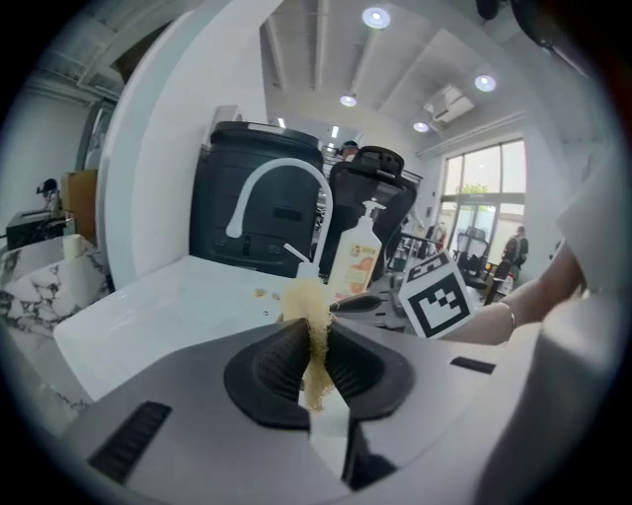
> Range to the spot at (244, 219) (centimetres)? Format: JSON
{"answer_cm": 55}
> Which one is less deep in the scene, the spot at (280, 256) or the sponge near (308, 315)? Format: JSON
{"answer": "sponge near (308, 315)"}
> Using depth, how far is the spot at (206, 313) from the sponge near (308, 315) (centimetres)? Format: JSON
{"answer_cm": 39}
> Give the depth of the spot at (270, 112) relative to the camera. (in centimetres) Format: JSON
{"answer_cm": 447}
> What depth would a depth sensor at the camera report for the spot at (206, 313) (centimetres)? Format: JSON
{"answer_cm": 33}
> The spot at (439, 208) is how far from the spot at (244, 219) (centimetres)? Format: JSON
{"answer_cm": 682}
> If you measured straight from the spot at (387, 179) to the spot at (257, 341) with a ruler, what would you get (centimetres)? Format: JSON
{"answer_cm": 82}
> Find the difference in distance from the camera, the spot at (439, 208) versus the spot at (387, 179). (in centimetres) Format: JSON
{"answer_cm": 404}
